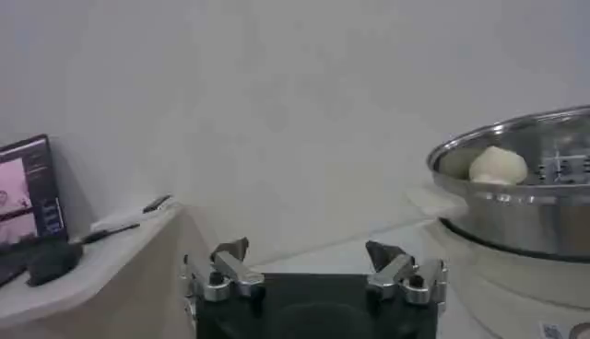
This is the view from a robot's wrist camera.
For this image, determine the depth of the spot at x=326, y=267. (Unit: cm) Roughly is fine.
Roughly 66 cm from the viewpoint.
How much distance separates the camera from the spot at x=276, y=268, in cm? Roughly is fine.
Its depth is about 73 cm.
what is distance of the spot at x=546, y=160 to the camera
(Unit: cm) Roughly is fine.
Approximately 46 cm.
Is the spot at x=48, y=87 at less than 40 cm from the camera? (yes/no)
no
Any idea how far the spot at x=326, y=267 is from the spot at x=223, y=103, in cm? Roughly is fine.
About 43 cm, straight-line.
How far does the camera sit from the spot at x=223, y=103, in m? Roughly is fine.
It's roughly 0.69 m from the lens.
